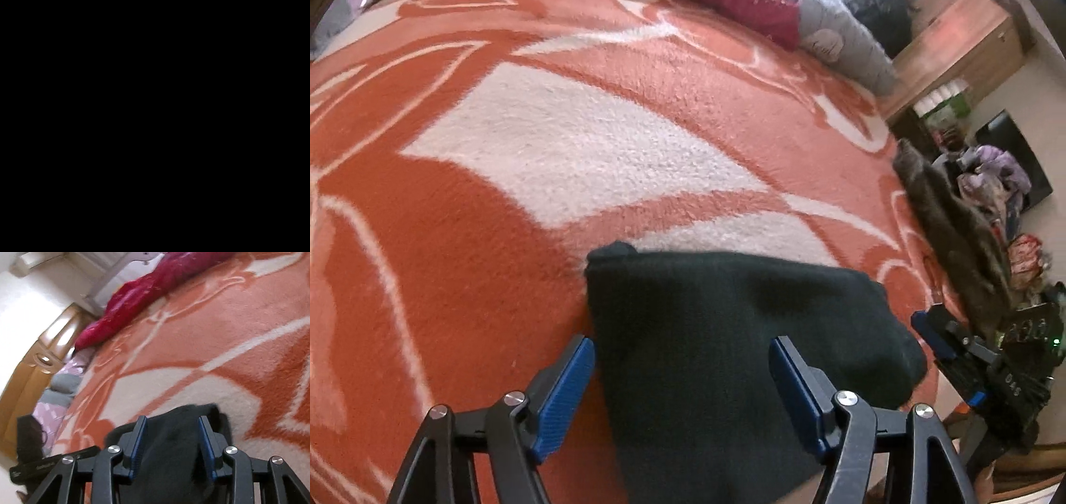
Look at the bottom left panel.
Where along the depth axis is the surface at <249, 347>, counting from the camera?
about 9.2 in
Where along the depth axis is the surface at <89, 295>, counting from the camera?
about 66.5 in
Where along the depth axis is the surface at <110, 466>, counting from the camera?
about 2.6 in
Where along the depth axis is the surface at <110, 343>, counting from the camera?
about 41.2 in
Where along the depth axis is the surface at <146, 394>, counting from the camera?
about 15.3 in
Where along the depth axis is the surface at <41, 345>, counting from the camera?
about 49.4 in
